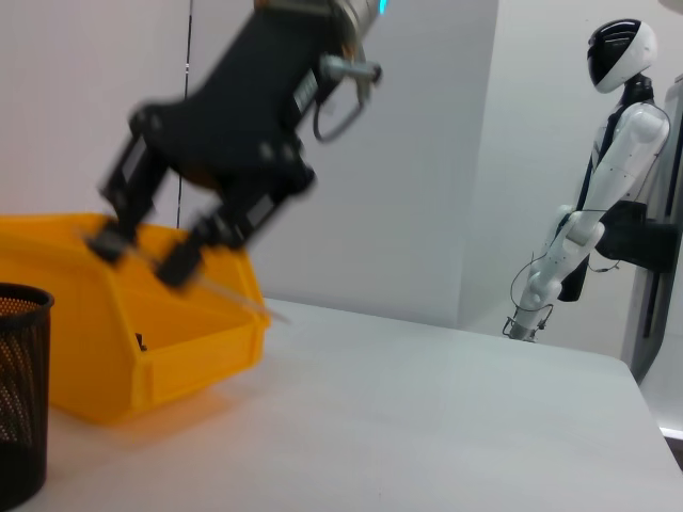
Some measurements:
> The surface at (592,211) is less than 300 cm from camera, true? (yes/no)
yes
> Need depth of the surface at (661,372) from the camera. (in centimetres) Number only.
184.9
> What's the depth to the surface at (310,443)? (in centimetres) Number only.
44.9
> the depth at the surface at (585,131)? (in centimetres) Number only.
228.5
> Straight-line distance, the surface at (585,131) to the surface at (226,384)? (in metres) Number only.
2.067
